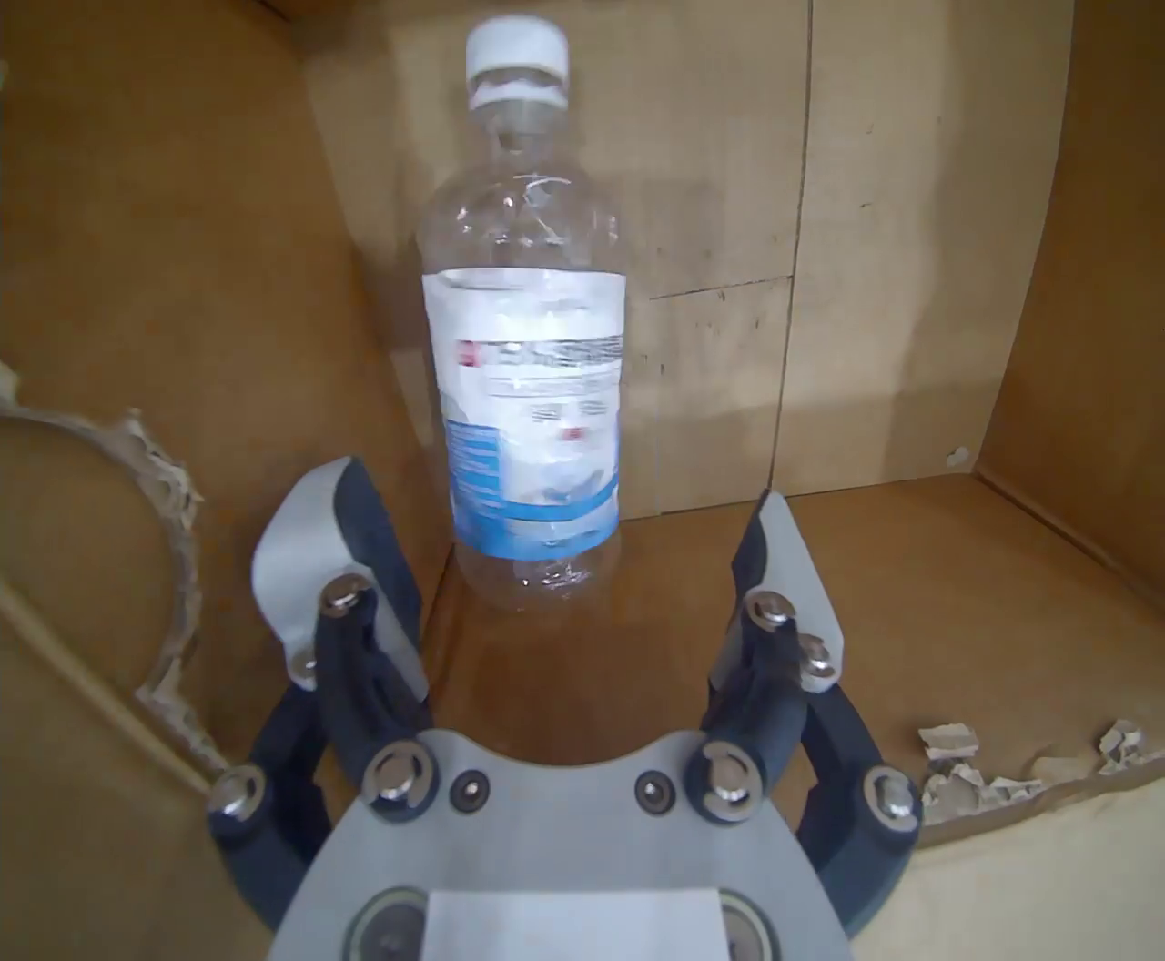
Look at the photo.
(1) What's the as-the-crow-flies distance from the white shipping label at (x=528, y=345) to the bottle at (x=520, y=238) (cm)?
Solution: Just about 3.0 cm.
(2) need width of the white shipping label at (x=528, y=345)
(Unit: cm)
Solution: I'd estimate 6.0 cm.
(3) Estimate the bottle at (x=520, y=238)'s real width, not how big it looks in the image. (Unit: cm)
Solution: 6.3 cm, roughly.
(4) What size is the white shipping label at (x=528, y=345) along its longest edge (cm)?
Solution: around 9.5 cm
(5) Please, the length of the bottle at (x=520, y=238) (cm)?
Solution: I'd say 18.3 cm.
